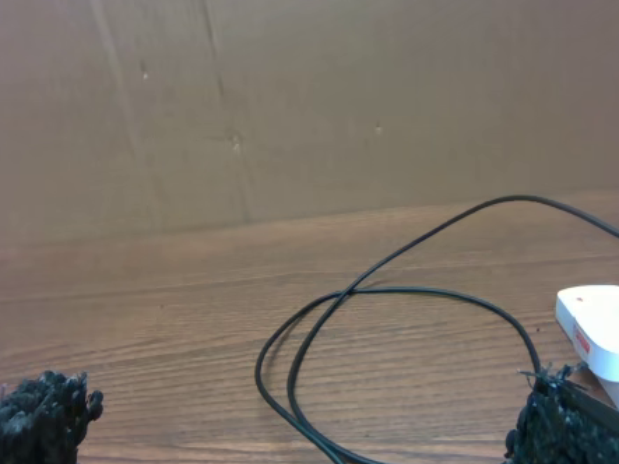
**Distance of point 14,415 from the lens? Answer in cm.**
7 centimetres

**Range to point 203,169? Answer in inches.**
25 inches

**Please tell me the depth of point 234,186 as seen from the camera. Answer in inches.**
25 inches

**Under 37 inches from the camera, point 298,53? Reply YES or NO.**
YES

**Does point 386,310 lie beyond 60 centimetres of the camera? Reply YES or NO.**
NO

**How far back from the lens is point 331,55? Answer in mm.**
555 millimetres

